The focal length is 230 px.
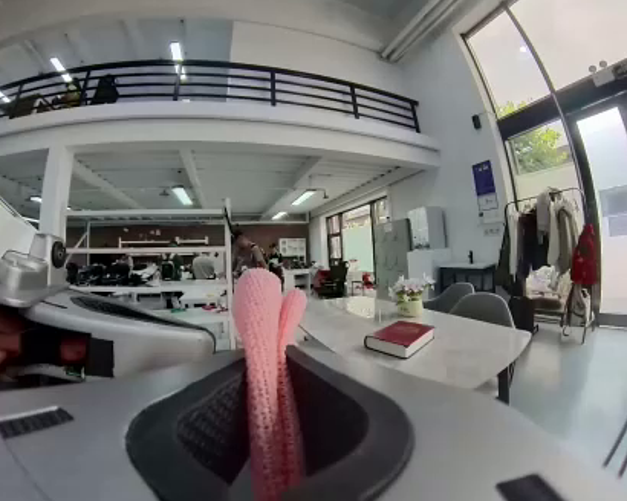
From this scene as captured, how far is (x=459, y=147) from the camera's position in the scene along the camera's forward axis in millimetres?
3167

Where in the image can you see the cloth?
(259,349)

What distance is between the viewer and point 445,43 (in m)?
2.838

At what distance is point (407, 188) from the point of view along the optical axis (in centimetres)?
431.5

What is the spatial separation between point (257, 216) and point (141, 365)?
5.645 m

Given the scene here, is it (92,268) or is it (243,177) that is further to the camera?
(243,177)

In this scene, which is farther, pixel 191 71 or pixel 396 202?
pixel 396 202

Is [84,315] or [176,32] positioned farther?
[176,32]

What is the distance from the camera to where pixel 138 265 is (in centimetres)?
221.3

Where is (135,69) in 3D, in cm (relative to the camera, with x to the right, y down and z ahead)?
(-235.6, -247.4, 202.5)

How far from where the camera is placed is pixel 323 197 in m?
5.309

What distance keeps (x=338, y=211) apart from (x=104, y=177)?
512.2cm

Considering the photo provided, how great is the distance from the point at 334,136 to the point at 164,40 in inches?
123.29

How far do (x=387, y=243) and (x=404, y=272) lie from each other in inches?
25.93

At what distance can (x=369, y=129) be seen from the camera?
2988mm

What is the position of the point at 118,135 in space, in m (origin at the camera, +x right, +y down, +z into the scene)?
(-2.139, -1.277, 1.831)

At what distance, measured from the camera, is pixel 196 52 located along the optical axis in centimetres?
263.7

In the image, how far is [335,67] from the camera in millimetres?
3183
